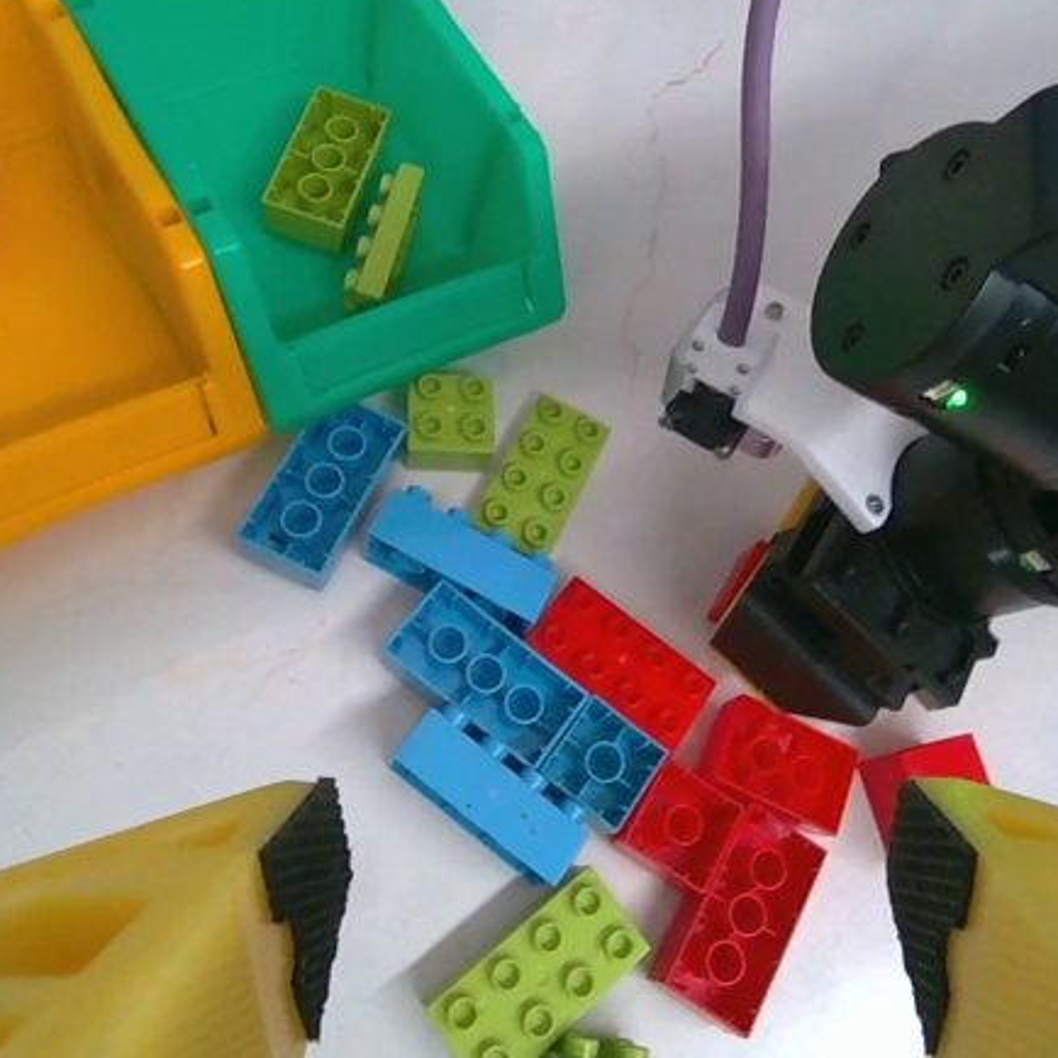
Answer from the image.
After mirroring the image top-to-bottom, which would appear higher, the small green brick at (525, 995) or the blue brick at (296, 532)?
the small green brick
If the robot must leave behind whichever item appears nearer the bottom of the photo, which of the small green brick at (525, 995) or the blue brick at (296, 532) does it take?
the blue brick
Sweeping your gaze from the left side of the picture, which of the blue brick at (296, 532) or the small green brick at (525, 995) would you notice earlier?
the blue brick
